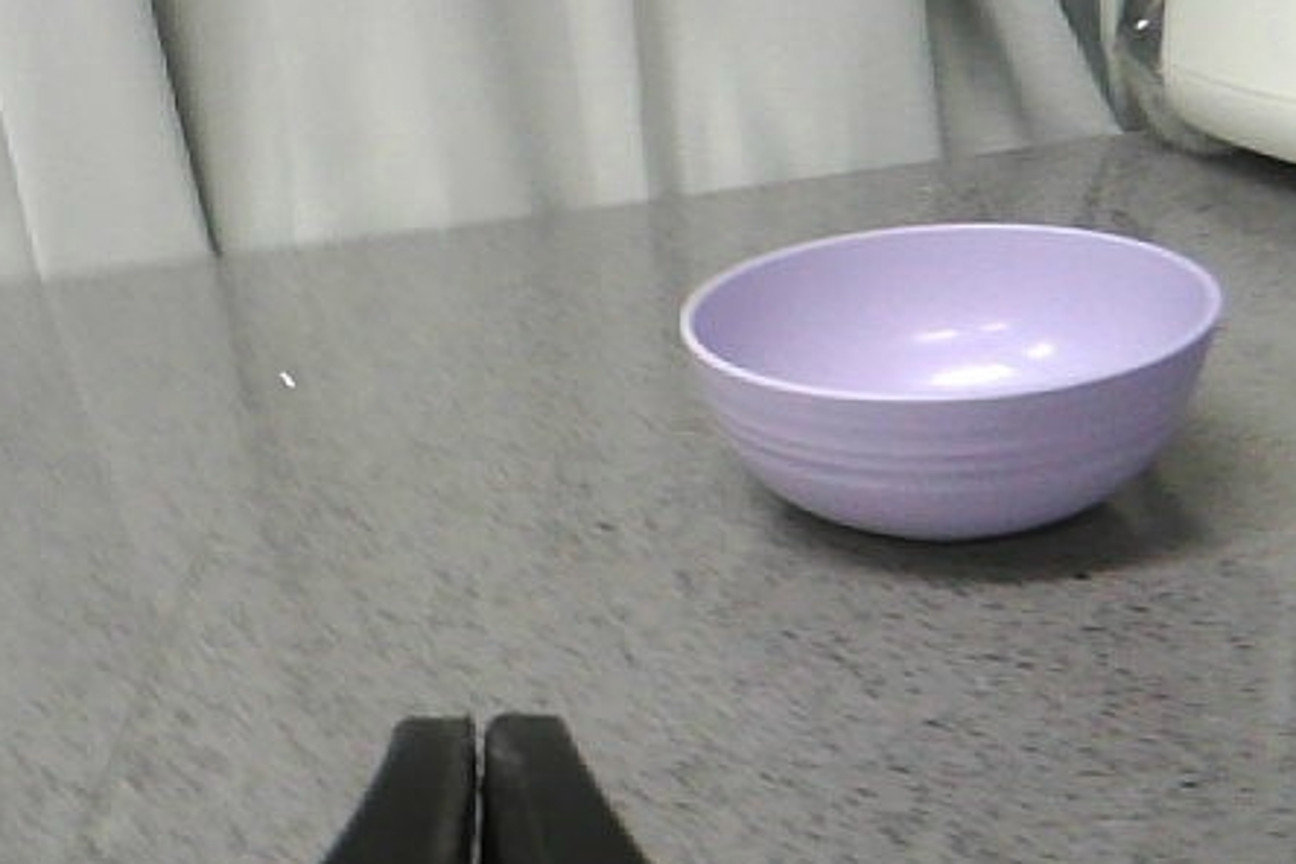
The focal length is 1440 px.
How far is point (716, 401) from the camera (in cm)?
38.9
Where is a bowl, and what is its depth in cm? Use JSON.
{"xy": [888, 421], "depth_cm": 35.0}
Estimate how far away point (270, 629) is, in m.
0.39
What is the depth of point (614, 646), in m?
0.36
